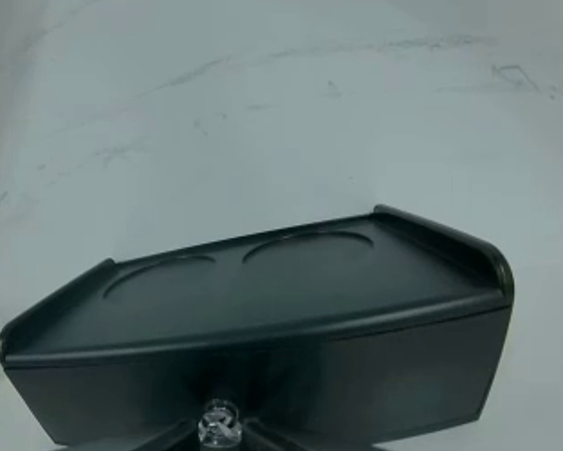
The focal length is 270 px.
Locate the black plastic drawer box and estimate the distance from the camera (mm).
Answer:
[257, 327], 94 mm

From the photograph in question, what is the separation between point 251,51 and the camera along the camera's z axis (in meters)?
0.196

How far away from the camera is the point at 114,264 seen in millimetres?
214

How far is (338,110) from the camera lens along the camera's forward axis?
0.209m

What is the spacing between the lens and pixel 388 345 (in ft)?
0.305

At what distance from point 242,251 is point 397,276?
10.9 cm

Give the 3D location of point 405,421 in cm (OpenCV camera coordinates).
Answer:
(6.1, 8.3, 10.2)

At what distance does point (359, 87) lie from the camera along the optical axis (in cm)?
20.6

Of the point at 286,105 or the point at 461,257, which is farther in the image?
the point at 286,105

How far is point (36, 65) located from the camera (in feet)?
0.585

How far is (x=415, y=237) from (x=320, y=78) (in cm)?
13.1

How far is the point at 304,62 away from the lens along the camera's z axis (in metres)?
0.201

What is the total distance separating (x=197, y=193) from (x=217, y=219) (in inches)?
1.01

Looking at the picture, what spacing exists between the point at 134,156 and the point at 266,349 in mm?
190

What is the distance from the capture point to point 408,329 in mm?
92

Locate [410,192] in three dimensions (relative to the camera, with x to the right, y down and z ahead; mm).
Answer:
(103, -29, 223)

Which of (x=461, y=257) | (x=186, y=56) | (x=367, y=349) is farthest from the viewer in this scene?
(x=186, y=56)

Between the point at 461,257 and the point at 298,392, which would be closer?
the point at 298,392
